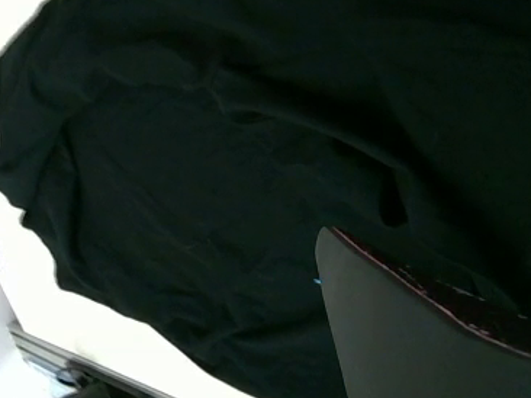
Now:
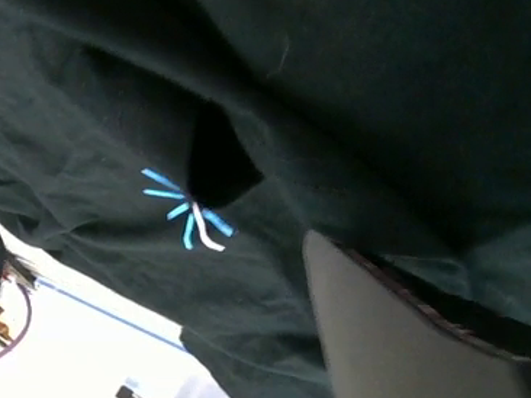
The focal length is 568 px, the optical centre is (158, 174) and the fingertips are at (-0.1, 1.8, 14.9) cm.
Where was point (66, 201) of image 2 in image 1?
[245, 301]
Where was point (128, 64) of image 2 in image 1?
[356, 150]
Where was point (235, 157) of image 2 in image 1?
[396, 209]
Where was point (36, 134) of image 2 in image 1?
[242, 242]
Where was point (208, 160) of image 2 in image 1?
[383, 206]
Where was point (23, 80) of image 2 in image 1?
[252, 197]
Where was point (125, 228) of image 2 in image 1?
[285, 326]
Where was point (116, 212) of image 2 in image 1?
[282, 313]
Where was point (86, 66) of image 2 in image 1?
[330, 151]
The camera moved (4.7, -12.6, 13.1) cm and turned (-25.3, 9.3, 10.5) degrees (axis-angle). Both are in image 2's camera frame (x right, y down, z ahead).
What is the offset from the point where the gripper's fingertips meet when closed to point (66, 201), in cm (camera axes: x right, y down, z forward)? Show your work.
Same point in image 1: (245, 301)
Lens distortion: small
Corrected for the turn = (245, 301) rotated by (25.3, -9.3, -10.5) degrees = (150, 37)
Shift in y = 37 - 201 = -164 px
Pixels from centre = 37 - 174 = -137 px
Depth = (focal length × move down - pixels from centre × move ahead) / shift = (568 × (-12.6) - (-137) × 13.1) / (-164) = (-7156.8 - (-1794.7)) / (-164) = -5362.1 / (-164) = 32.7 cm
Right of the camera = (x - centre x) × depth / focal length = (66 - 158) × 32.7 / 568 = -5.3 cm
Down from the camera = (y - centre y) × depth / focal length = (201 - 174) × 32.7 / 568 = 1.6 cm
From the fingertips = (right, down, depth) - fingertips = (-5.3, 1.6, 32.7) - (-0.1, 1.8, 14.9) = (-5.2, -0.2, 17.8) cm
Between the fingers? no
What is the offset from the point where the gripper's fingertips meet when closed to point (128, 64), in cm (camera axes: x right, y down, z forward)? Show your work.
Same point in image 1: (356, 150)
Lens distortion: small
Corrected for the turn = (356, 150) rotated by (25.3, -9.3, -10.5) degrees = (243, -149)
Shift in y = -149 - 64 = -213 px
Pixels from centre = -149 - 174 = -323 px
Depth = (focal length × move down - pixels from centre × move ahead) / shift = (568 × (-12.6) - (-323) × 13.1) / (-213) = (-7156.8 - (-4231.3)) / (-213) = -2925.5 / (-213) = 13.7 cm
Right of the camera = (x - centre x) × depth / focal length = (128 - 158) × 13.7 / 568 = -0.7 cm
Down from the camera = (y - centre y) × depth / focal length = (64 - 174) × 13.7 / 568 = -2.7 cm
From the fingertips = (right, down, depth) - fingertips = (-0.7, -2.7, 13.7) - (-0.1, 1.8, 14.9) = (-0.6, -4.5, -1.2) cm
Between the fingers? no
